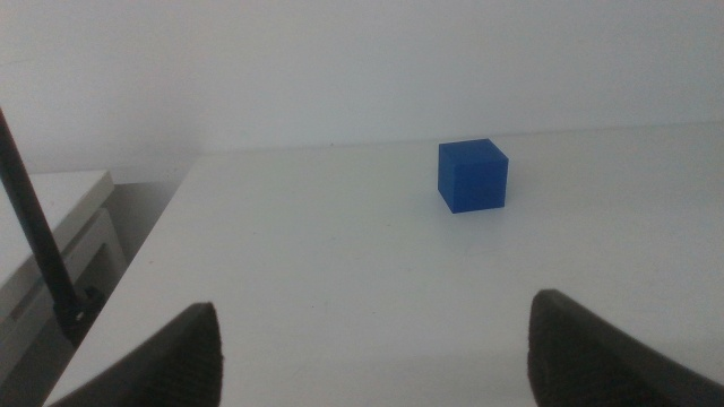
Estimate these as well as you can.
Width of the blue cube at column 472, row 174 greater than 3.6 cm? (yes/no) yes
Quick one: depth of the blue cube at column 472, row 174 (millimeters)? roughly 465 mm
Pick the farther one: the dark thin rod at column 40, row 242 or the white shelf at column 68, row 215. the white shelf
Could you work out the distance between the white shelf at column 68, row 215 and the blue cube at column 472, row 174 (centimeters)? roughly 41.3 cm
